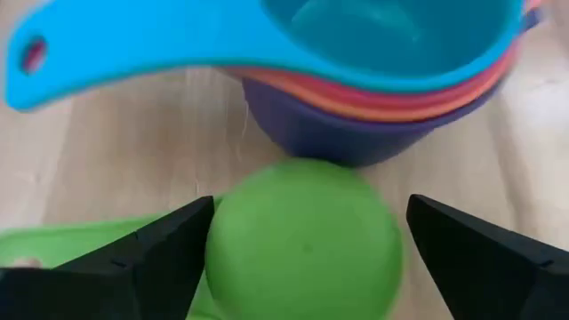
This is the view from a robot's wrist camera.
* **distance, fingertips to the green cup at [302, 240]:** 1 in
